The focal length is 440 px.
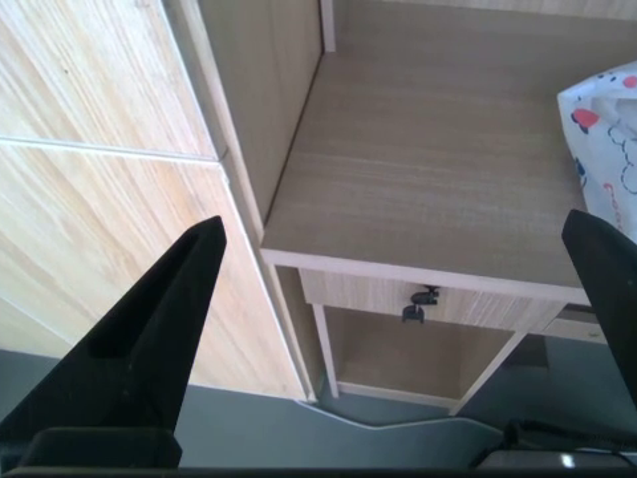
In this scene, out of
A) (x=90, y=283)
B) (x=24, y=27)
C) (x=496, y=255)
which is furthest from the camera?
(x=90, y=283)

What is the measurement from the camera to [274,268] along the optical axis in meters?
0.489

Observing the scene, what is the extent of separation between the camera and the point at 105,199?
41.6 centimetres

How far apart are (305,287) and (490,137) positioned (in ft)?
0.915

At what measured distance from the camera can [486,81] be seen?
1.820 feet

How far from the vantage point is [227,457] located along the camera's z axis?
3.198ft

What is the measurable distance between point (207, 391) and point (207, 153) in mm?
855

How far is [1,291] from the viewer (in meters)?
0.702

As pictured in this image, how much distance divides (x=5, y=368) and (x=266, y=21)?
1.247 metres

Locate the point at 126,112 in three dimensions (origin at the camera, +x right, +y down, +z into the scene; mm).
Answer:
(-134, -89, 317)

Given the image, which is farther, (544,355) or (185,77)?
(544,355)

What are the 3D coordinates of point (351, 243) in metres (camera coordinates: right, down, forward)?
(0.032, 0.005, 0.425)

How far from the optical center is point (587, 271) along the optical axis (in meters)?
0.112

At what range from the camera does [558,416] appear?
3.128 feet

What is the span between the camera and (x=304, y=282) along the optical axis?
50.3 cm

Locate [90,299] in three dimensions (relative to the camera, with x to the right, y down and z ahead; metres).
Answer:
(-0.324, 0.087, 0.645)

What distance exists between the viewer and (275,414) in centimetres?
101.0

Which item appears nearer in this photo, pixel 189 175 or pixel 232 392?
pixel 189 175

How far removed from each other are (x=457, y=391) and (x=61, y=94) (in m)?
0.859

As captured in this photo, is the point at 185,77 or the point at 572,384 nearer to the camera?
the point at 185,77

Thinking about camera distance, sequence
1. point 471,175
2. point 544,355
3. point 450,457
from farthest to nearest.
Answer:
point 544,355 > point 450,457 > point 471,175

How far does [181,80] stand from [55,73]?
8.9 cm

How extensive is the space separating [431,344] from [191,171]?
0.748 meters
